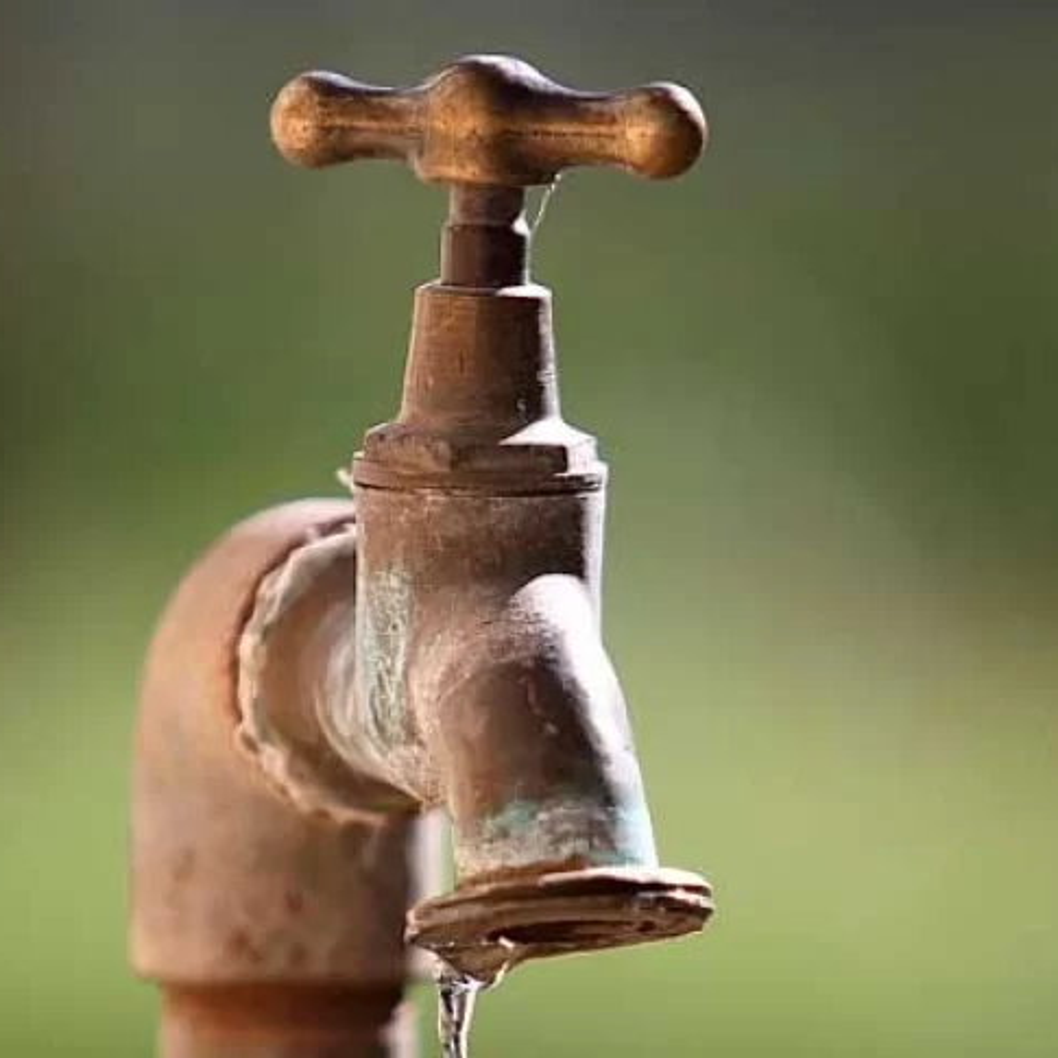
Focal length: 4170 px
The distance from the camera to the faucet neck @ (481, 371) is 59 centimetres.
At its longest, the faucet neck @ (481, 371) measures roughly 4 centimetres.
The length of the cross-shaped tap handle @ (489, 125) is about 6 centimetres.
